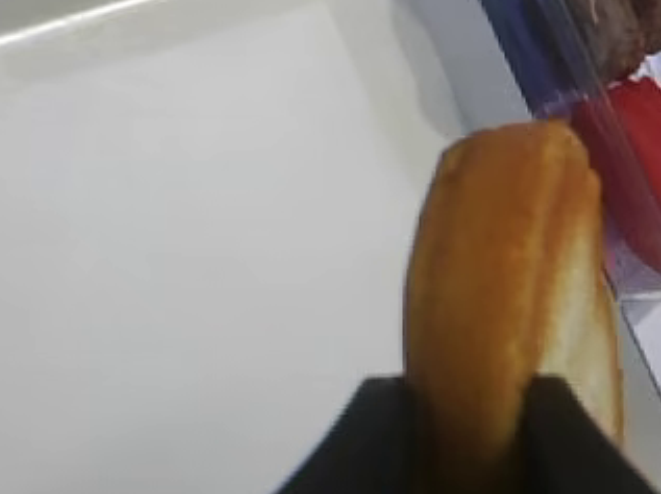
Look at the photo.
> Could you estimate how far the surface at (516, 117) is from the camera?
The depth is 14.8 in.
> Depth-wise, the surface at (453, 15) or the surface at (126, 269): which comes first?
The surface at (126, 269) is the nearer one.
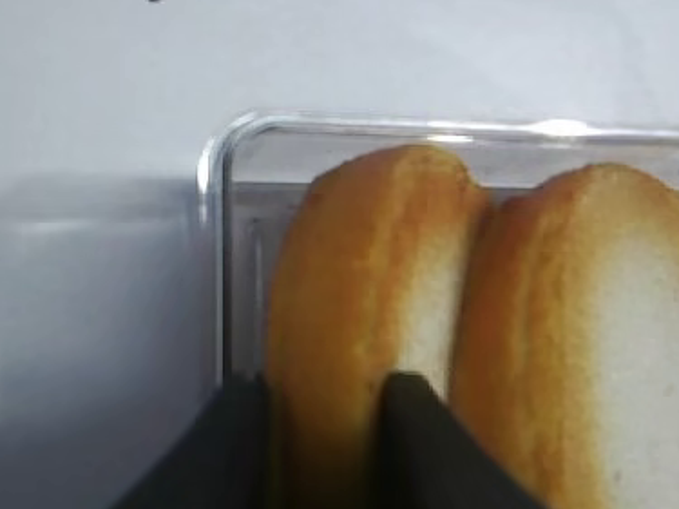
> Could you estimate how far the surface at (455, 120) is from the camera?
The depth is 7.6 in.
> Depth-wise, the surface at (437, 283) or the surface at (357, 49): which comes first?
The surface at (437, 283) is the nearer one.
